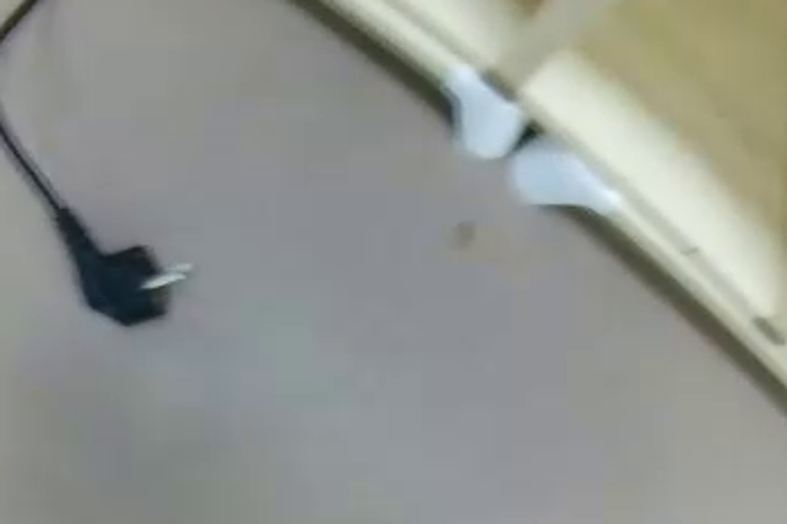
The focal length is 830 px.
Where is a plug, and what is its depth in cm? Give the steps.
Location: (123, 284)
Edge pixels: (91, 307), (119, 250)
Span in pixels = √((119 − 91)² + (307 − 250)²) = 64 px
Physical span ≈ 3.1 cm
Depth = focal length × physical span ÷ span in pixels = 830 × 3.1 ÷ 64 = 40.2 cm
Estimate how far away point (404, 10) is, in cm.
36.8
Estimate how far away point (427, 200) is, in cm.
42.8
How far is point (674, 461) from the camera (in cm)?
43.1
